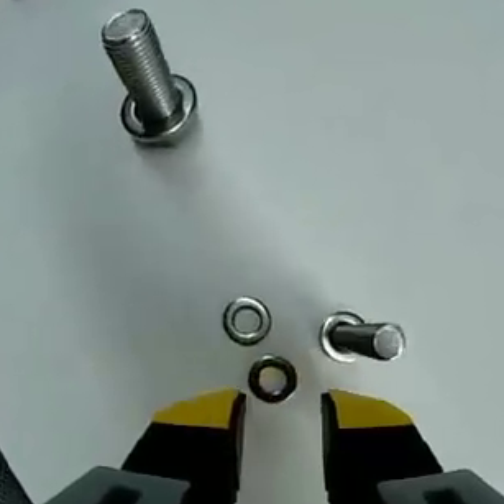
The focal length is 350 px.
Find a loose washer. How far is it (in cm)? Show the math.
Position in the image: (271, 380)
Edge pixels: (248, 379), (296, 379)
Size in pixels = 296 - 248 = 48 px
True size: about 1.9 cm
Depth = focal length * true size / size in pixels = 350 * 1.9 / 48 = 13.9 cm
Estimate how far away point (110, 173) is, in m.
0.15
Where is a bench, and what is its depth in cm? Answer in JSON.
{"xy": [458, 112], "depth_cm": 16.0}
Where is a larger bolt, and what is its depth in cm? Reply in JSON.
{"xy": [146, 76], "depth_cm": 11.5}
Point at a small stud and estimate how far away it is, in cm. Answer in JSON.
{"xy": [361, 337], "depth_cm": 8.7}
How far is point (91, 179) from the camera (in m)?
0.15
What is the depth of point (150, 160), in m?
0.15
